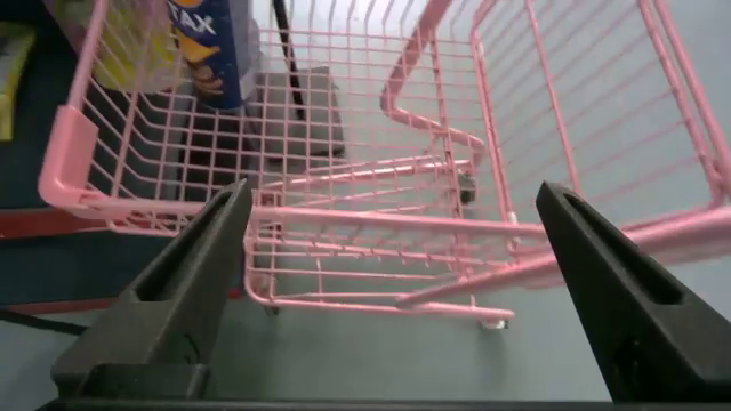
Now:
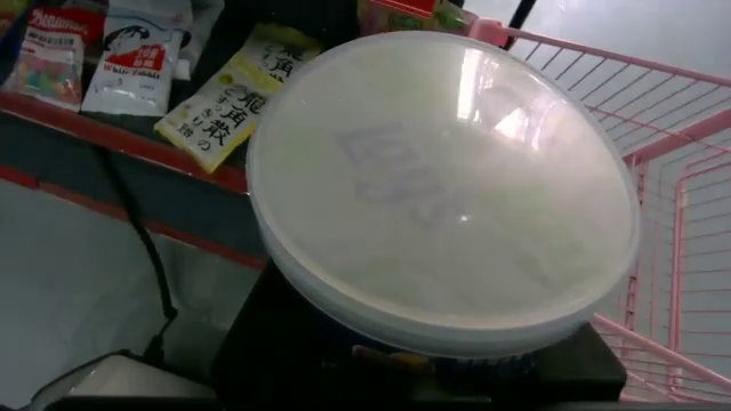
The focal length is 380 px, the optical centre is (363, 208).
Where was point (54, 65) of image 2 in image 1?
out of view
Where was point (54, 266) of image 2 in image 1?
out of view
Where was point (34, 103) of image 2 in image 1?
out of view
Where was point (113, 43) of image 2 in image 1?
out of view
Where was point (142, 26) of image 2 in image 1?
out of view
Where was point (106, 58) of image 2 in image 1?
out of view
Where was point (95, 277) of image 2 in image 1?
out of view
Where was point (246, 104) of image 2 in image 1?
out of view
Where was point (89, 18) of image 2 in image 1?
out of view
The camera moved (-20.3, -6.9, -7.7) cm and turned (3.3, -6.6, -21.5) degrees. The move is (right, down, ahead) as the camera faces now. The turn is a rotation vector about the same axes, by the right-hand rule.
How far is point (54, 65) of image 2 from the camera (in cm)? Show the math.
Match in image 1: out of view, so can't triangulate
Estimated depth ≈ 61.7 cm
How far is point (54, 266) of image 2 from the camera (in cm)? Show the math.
Match in image 1: out of view, so can't triangulate
Estimated depth ≈ 101.6 cm
